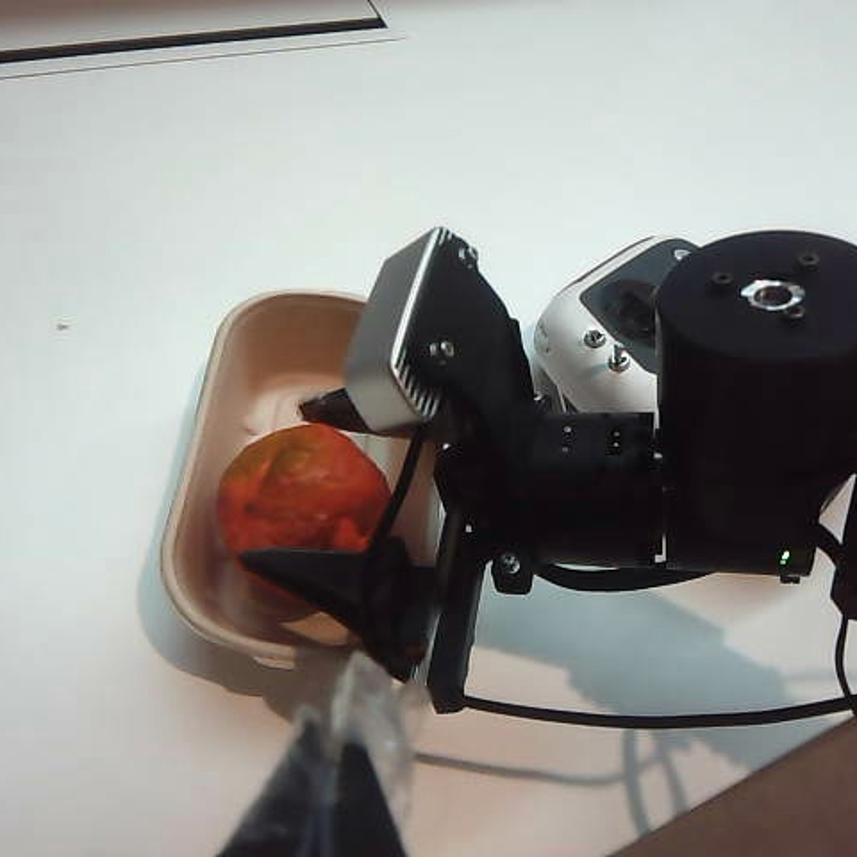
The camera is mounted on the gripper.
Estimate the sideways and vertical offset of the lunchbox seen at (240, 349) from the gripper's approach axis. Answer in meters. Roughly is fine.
Left 0.08 meters, down 0.08 meters.
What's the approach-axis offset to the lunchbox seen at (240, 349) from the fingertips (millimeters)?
307 millimeters.
